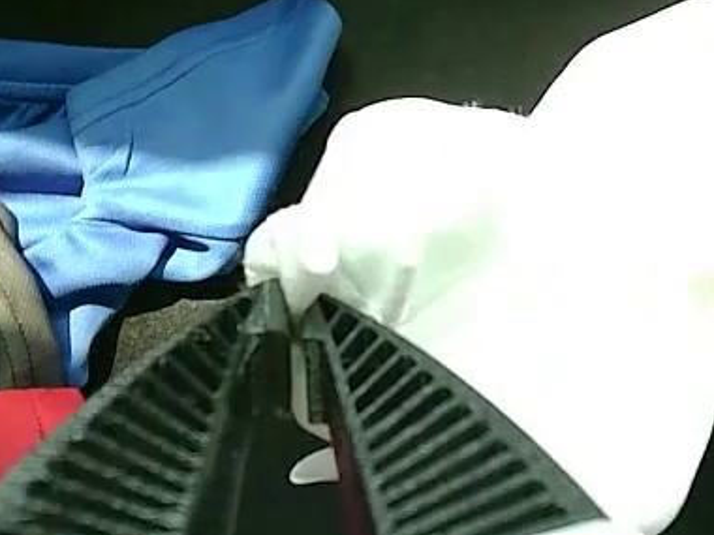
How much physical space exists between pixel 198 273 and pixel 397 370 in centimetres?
21.2

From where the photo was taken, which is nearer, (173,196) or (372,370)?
(372,370)

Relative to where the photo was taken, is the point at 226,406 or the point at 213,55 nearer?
the point at 226,406

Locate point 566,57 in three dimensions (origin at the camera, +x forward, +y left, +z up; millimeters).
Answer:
(324, -81, 81)

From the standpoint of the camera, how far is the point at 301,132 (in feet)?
1.064

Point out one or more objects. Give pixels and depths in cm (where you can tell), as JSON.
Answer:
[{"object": "blue shirt", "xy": [104, 156], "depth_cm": 32.4}, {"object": "white shirt", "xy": [688, 222]}]

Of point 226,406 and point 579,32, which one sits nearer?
point 226,406

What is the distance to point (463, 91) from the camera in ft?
1.076

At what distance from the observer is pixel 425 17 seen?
33.2cm

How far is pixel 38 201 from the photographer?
325 millimetres

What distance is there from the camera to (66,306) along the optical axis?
31.9cm

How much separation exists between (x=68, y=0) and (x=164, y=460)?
0.300 m

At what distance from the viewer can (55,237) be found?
0.320 metres

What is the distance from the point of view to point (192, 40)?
328mm

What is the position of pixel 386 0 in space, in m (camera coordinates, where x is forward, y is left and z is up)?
(0.334, -0.012, 0.107)

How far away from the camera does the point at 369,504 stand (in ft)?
0.306

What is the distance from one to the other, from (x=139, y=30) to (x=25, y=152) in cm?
6.8
